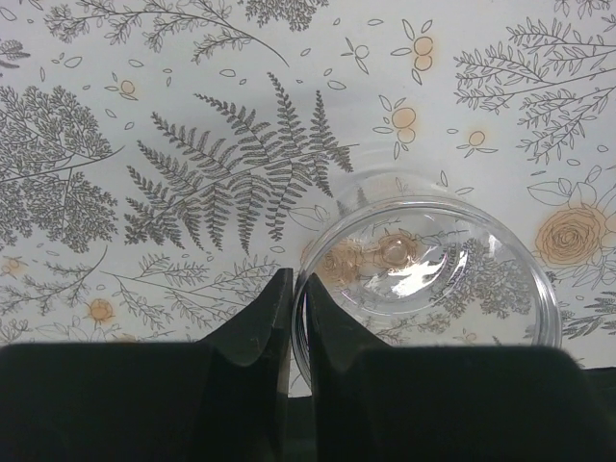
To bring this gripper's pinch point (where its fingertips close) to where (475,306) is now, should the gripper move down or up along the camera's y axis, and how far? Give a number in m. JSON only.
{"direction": "down", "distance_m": 0.029}

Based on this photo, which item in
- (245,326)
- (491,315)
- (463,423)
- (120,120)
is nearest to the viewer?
(463,423)

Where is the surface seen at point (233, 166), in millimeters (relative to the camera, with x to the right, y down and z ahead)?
(-40, -40, 227)

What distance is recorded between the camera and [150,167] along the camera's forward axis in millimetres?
230

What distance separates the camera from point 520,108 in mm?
203

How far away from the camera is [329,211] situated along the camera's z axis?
0.23 meters

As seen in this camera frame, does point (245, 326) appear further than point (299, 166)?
No

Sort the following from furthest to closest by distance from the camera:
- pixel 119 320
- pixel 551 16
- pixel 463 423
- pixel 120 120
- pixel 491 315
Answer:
1. pixel 119 320
2. pixel 491 315
3. pixel 120 120
4. pixel 551 16
5. pixel 463 423

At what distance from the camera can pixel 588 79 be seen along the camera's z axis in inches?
7.66

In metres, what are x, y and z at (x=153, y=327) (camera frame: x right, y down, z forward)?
(-0.109, 0.069, 0.280)

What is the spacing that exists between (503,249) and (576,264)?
5.2 cm

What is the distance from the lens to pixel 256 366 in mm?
66

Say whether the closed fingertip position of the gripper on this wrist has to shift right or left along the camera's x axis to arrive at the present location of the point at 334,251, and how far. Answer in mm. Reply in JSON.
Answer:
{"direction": "right", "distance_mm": 22}

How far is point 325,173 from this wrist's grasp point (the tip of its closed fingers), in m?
0.09

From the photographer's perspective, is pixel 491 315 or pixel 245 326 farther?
pixel 491 315

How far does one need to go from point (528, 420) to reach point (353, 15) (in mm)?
205

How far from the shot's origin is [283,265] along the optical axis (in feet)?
0.82

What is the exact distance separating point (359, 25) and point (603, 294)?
227 millimetres

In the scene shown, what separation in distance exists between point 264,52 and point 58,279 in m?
0.21

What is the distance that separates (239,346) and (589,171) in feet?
0.76

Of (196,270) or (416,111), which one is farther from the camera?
(196,270)

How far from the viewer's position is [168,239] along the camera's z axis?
0.25 metres

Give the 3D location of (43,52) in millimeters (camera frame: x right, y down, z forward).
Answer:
(-143, -101, 208)

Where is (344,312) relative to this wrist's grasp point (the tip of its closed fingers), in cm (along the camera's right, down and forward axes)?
(1.3, 0.3, -4.9)

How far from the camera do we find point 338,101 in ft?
0.68

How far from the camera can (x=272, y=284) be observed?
5.02 inches

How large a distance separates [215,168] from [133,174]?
0.05 m
